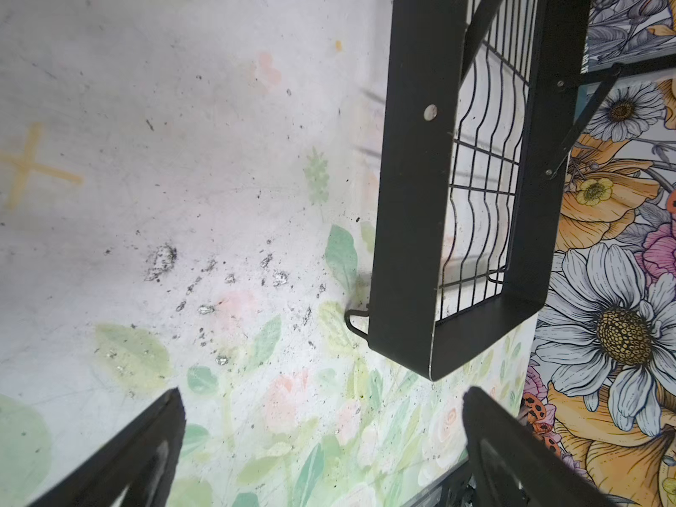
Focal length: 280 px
Q1. depth from camera for the point at x=317, y=221
[inches]
A1. 8

Q2. Farther one, the point at x=453, y=101 or the point at x=428, y=413?
A2. point at x=428, y=413

Q3. From this vantage point, how far off is the point at x=5, y=488? [inches]
A3. 4

